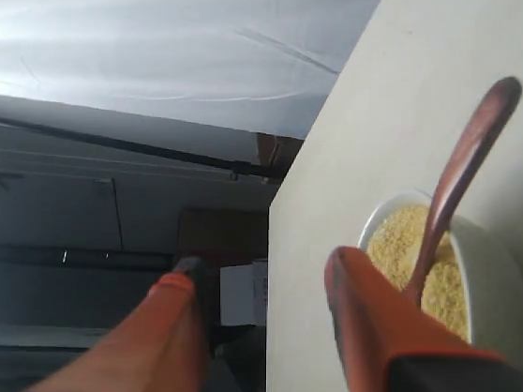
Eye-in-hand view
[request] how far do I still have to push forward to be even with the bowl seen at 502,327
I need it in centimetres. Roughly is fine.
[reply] 5
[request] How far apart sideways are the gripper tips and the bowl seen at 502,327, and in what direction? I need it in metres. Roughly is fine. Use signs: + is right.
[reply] 0.09
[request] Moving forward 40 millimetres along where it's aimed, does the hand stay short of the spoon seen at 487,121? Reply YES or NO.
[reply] YES
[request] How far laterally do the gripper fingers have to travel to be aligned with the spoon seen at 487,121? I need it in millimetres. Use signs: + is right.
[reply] 76
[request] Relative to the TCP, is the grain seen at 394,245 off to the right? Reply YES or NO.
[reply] YES
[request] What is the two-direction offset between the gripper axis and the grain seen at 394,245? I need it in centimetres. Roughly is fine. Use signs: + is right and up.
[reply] [7, -6]
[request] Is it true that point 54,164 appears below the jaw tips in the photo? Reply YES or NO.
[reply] NO
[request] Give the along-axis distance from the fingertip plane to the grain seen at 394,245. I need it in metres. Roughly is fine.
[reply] 0.12
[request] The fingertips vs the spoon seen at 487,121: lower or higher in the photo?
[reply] lower
